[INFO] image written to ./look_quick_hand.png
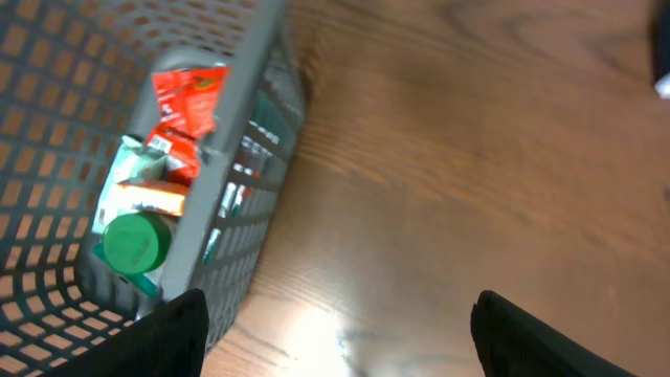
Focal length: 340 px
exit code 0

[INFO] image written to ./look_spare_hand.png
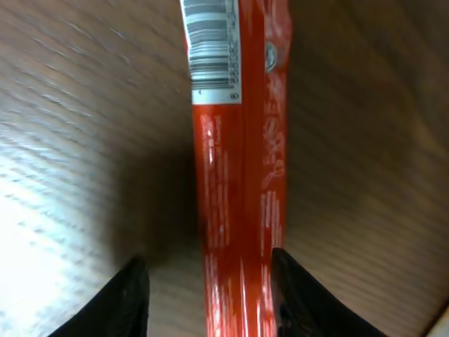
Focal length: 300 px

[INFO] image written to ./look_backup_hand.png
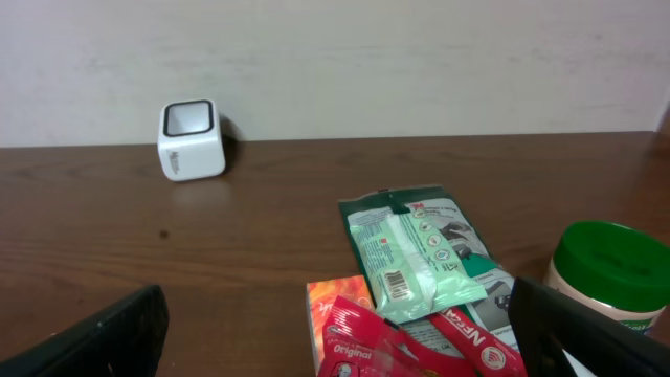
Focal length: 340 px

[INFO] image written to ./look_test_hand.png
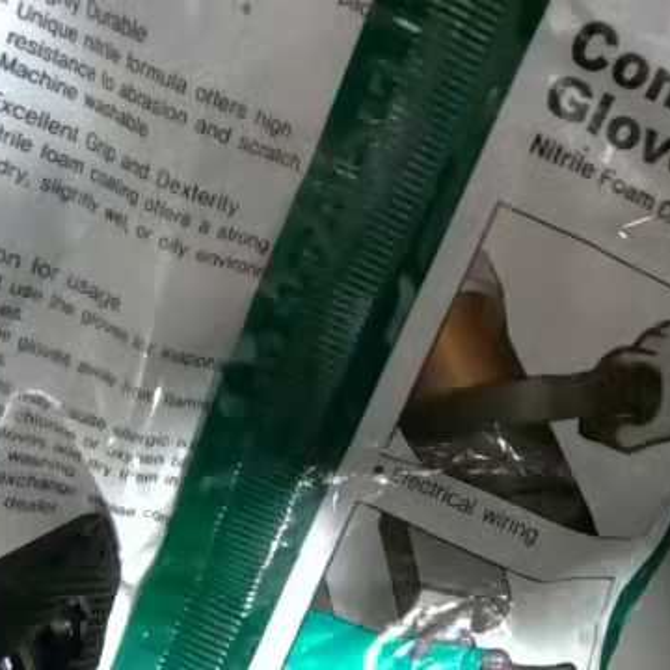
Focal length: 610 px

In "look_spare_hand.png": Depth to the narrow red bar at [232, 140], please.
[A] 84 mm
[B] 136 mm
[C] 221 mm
[A] 84 mm
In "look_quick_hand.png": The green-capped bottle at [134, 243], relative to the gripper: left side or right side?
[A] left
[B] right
[A] left
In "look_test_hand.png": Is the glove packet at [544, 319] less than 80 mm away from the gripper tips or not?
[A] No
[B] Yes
[B] Yes
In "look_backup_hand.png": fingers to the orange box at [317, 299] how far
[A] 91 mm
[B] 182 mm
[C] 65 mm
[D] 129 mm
[B] 182 mm
